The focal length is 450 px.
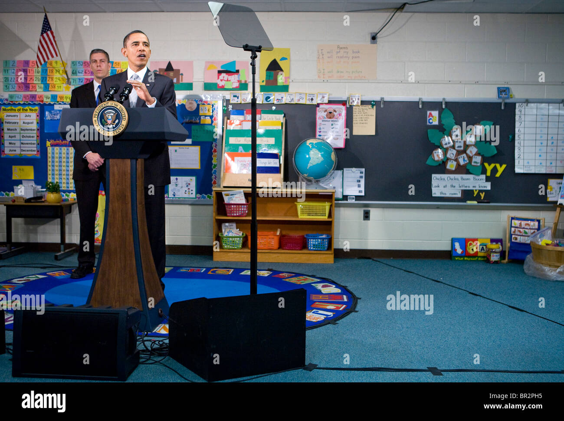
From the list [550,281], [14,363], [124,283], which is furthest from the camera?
[550,281]

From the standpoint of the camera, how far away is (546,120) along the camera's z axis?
4.66 metres

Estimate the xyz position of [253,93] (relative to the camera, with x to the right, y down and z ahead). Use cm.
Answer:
(-13, -53, 206)

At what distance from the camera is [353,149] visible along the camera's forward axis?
4.75 metres

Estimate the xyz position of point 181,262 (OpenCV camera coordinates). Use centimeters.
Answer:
(-98, 51, 443)

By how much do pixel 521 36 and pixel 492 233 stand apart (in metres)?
2.04

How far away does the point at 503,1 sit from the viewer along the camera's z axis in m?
4.32

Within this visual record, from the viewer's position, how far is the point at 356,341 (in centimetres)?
237

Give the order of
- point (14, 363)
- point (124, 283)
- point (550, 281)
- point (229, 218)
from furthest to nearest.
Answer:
point (229, 218), point (550, 281), point (124, 283), point (14, 363)

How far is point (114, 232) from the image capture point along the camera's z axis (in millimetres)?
2326

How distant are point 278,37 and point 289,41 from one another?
13cm

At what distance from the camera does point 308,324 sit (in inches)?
102

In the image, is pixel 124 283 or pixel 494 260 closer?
pixel 124 283

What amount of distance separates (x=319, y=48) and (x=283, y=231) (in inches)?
76.4

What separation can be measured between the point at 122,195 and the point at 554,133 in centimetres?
437

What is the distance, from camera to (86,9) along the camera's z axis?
184 inches

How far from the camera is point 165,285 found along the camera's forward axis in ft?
11.0

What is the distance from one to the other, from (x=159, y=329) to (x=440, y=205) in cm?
334

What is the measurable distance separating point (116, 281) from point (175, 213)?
2.59 meters

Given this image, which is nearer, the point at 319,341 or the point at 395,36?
the point at 319,341

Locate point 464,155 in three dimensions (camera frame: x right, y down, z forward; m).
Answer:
(1.89, -0.57, 4.71)

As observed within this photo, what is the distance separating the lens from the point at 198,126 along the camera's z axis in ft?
15.7

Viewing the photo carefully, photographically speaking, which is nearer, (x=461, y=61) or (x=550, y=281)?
(x=550, y=281)
